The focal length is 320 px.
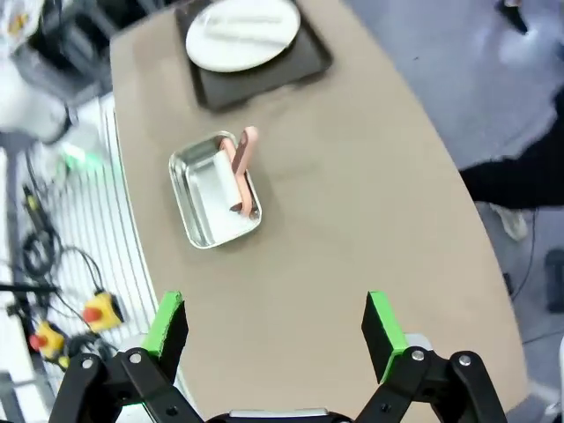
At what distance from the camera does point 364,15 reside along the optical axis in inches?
61.69

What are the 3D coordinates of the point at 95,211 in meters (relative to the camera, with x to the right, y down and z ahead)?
(-0.503, -0.016, 0.758)

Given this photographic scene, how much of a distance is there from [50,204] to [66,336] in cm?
39.1

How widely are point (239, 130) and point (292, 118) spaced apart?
102 mm

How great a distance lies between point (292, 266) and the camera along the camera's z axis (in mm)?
522

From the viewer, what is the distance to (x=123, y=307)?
2.283ft

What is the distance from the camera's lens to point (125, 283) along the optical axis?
708mm

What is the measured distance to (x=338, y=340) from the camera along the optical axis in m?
0.49

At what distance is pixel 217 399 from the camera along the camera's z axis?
1.608 ft

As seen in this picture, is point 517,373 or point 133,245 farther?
point 133,245

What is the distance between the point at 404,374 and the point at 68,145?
2.993ft

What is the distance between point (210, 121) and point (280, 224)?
0.25 meters

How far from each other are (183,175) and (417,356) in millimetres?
541

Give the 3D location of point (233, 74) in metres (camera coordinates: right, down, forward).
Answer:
(-0.102, -0.298, 0.614)

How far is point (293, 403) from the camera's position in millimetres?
476

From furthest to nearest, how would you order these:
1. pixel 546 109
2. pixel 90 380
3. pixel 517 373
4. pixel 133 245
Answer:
pixel 546 109 → pixel 133 245 → pixel 517 373 → pixel 90 380

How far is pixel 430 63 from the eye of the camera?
1.46 m

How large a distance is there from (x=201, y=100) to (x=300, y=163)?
0.24 metres

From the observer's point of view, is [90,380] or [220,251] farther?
[220,251]

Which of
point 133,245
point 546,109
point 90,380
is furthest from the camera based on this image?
point 546,109

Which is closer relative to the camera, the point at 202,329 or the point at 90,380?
the point at 90,380

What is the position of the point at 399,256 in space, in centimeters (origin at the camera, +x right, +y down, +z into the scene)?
(19.3, 6.3, 50.3)

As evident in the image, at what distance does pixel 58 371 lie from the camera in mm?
676
